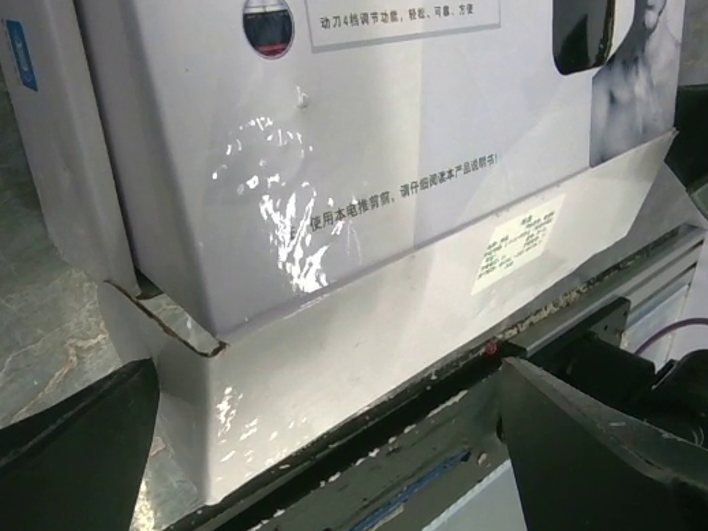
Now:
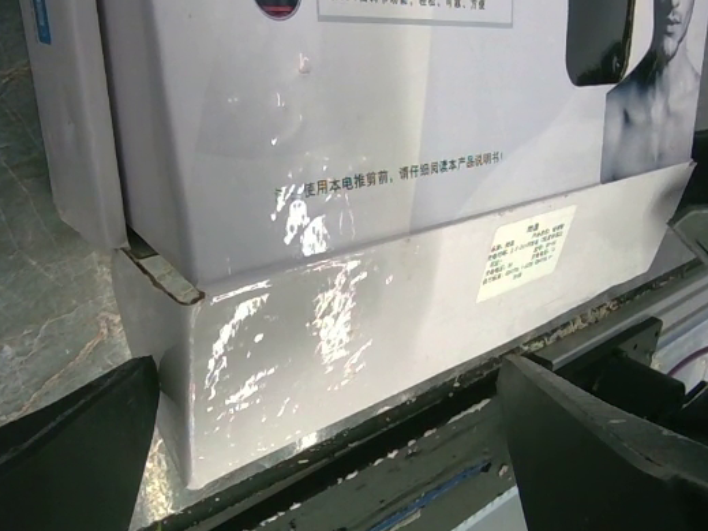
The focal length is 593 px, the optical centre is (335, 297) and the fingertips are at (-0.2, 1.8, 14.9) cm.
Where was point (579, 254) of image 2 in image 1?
[566, 235]
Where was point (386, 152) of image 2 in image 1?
[386, 172]
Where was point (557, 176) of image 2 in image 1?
[548, 167]
